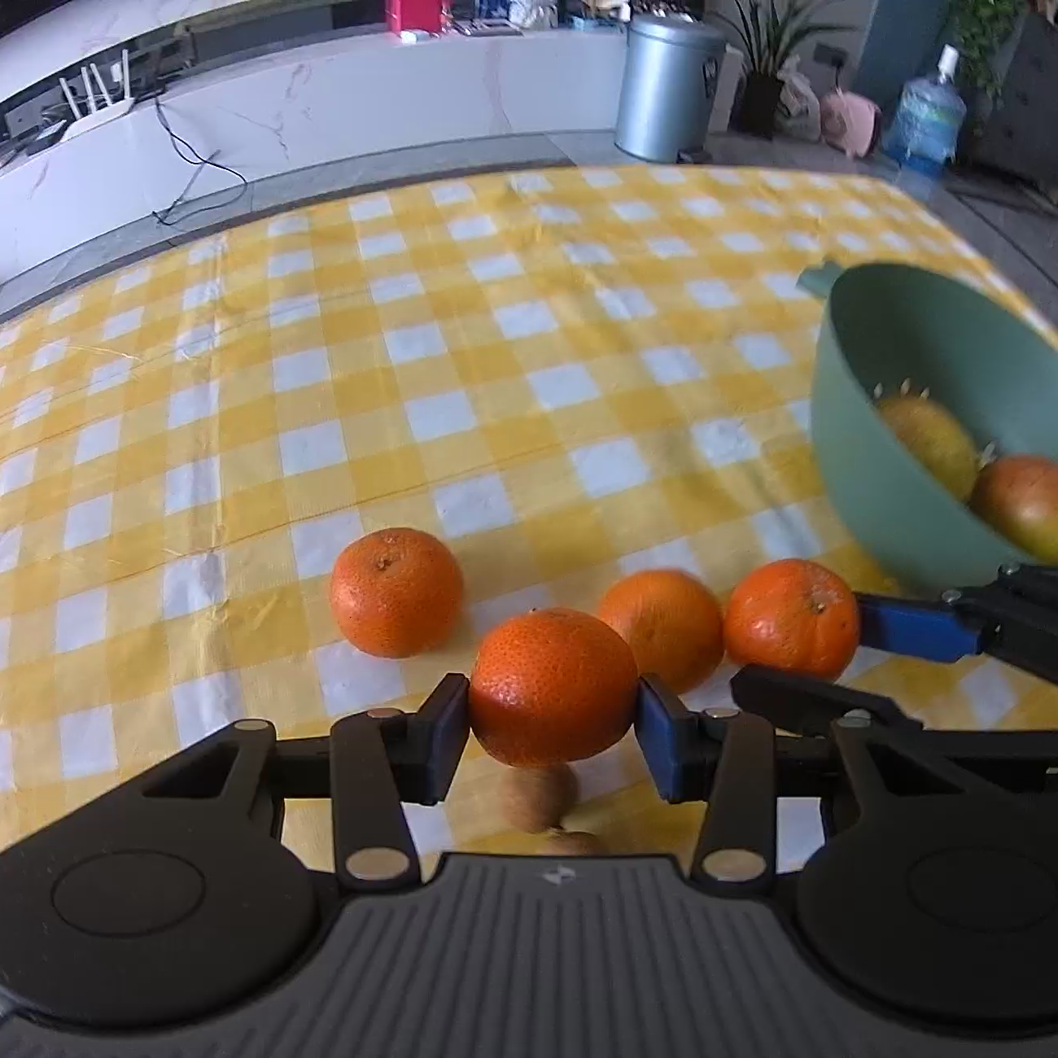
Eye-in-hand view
Suppose you tipped the photo onto its side so its top edge faced right. Which of the small orange fruit at <394, 585> or the green colander would sit nearer the right edge?
the green colander
Which object has less sideways clearance from the picture's left border, the green colander or the small orange fruit at <394, 585>?
the small orange fruit
Pushing the green colander from its left side in the image, would it travel toward the edge or the middle of the photo?
the edge
